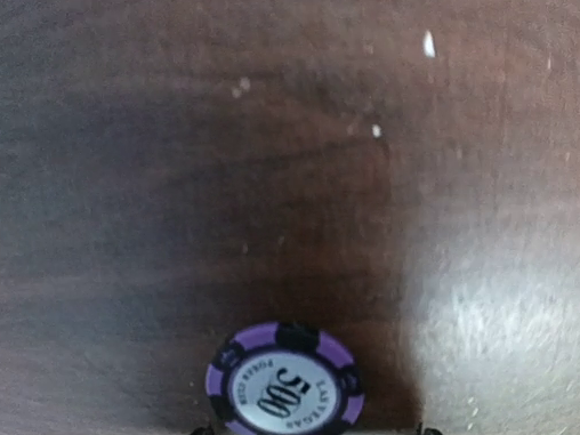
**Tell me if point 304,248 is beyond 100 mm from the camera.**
no

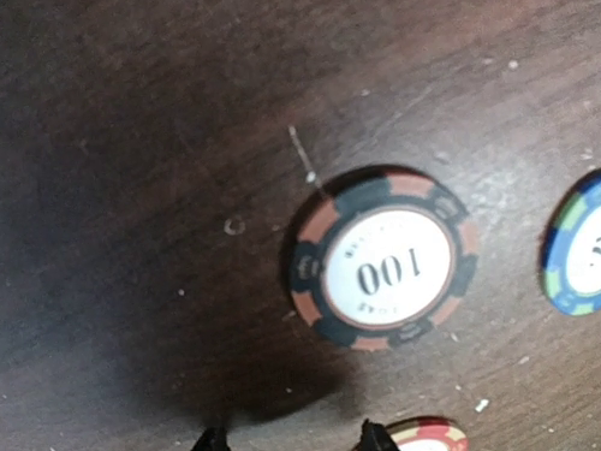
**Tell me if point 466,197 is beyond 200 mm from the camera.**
no

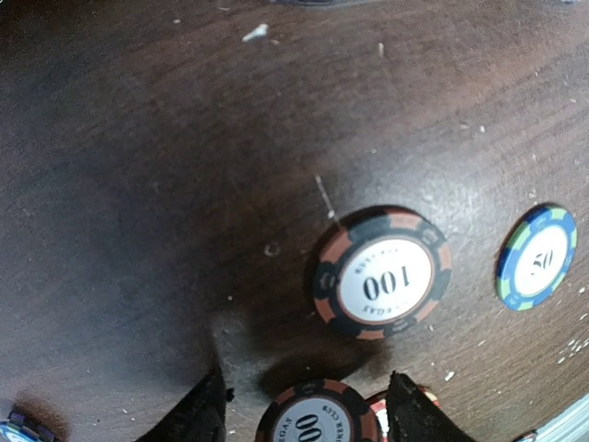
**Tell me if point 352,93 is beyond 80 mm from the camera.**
no

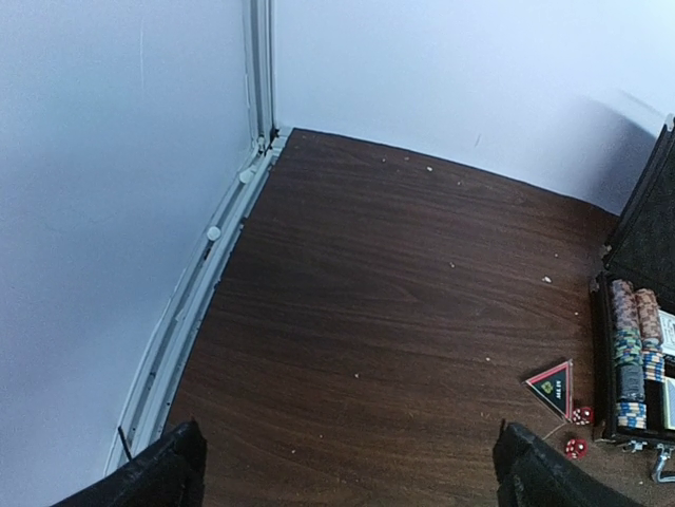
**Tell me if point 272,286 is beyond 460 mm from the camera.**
no

